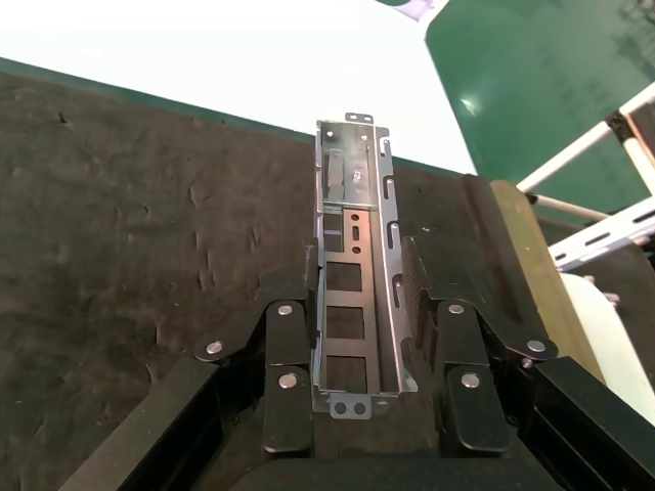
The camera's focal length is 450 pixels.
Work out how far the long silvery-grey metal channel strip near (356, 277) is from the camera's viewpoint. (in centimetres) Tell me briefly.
17.0cm.
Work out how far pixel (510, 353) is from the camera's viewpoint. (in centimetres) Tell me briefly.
10.7cm.
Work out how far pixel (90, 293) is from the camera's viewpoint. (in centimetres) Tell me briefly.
17.1cm.
